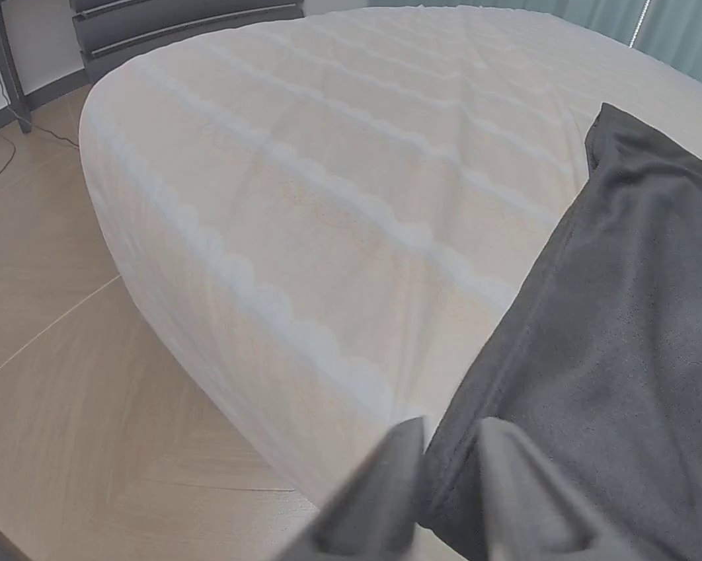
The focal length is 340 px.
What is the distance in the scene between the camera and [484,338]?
146 millimetres

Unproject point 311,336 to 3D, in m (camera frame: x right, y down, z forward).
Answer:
(-0.018, 0.025, 0.157)

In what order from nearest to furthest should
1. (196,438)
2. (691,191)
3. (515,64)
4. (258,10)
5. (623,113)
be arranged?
(691,191) → (623,113) → (515,64) → (196,438) → (258,10)

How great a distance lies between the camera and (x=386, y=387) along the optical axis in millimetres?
140

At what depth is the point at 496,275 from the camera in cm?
16.6

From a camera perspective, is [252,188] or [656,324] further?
[252,188]

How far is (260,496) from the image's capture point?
0.48 metres

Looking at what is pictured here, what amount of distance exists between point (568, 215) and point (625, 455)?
0.482ft

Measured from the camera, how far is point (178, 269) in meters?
0.20

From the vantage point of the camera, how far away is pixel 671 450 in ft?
0.32

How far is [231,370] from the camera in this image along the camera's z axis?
18.6cm

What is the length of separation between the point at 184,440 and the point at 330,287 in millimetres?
518

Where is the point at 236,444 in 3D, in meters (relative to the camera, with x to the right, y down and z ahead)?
(-0.189, 0.255, 0.528)

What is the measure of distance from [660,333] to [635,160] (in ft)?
0.62

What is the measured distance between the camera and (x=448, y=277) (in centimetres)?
16.6

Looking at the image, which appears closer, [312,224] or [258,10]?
[312,224]

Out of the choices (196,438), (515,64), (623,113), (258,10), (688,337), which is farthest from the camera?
(258,10)

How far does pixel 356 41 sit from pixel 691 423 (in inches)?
20.55

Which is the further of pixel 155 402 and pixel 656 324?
pixel 155 402

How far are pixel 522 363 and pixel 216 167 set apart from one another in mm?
219

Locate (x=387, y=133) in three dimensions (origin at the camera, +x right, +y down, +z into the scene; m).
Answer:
(0.024, -0.111, 0.247)

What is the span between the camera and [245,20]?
1553 mm

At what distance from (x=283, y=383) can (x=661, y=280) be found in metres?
0.22
